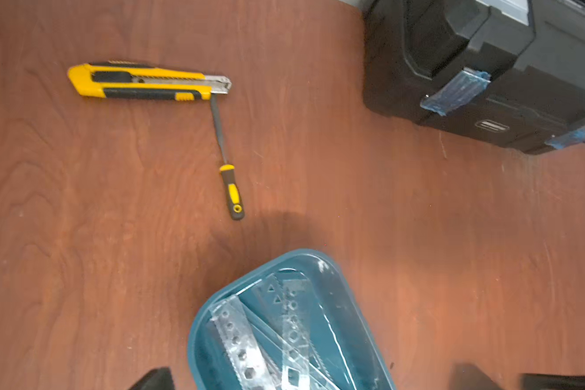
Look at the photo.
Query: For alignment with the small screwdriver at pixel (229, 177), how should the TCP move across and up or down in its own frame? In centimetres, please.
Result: The alignment correction needed for the small screwdriver at pixel (229, 177) in the gripper frame is 9.9 centimetres to the left and 4.2 centimetres down.
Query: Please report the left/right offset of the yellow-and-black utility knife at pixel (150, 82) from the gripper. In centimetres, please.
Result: Roughly 18.0 centimetres to the left for the yellow-and-black utility knife at pixel (150, 82).
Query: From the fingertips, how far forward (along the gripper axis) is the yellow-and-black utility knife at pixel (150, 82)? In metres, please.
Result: Roughly 0.287 metres.
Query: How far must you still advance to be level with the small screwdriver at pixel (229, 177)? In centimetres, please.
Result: Still 26.2 centimetres.
